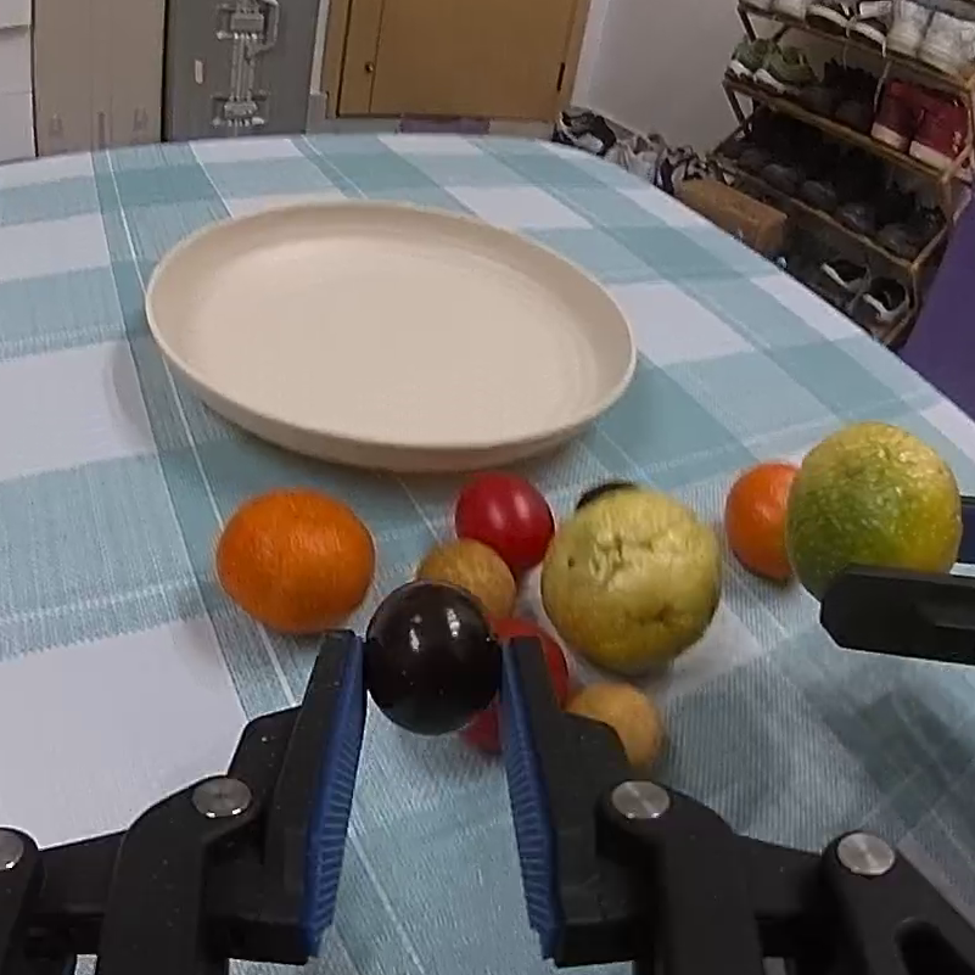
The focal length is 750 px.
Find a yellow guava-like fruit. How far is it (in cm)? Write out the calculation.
Location: (629, 578)
Opposite edges: (589, 666), (673, 498)
Size in the image = √((673 − 589)² + (666 − 498)²) = 188 px
True size ≈ 4.8 cm
Distance = focal length × true size / size in the image = 750 × 4.8 / 188 = 19.1 cm
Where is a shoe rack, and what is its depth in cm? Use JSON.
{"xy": [867, 52], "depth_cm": 130.6}
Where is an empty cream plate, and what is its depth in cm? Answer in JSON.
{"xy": [392, 332], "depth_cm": 31.8}
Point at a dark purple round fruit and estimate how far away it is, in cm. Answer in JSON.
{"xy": [431, 657], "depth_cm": 11.4}
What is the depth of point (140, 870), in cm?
6.6
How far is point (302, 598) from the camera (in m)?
0.177
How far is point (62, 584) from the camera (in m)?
0.195
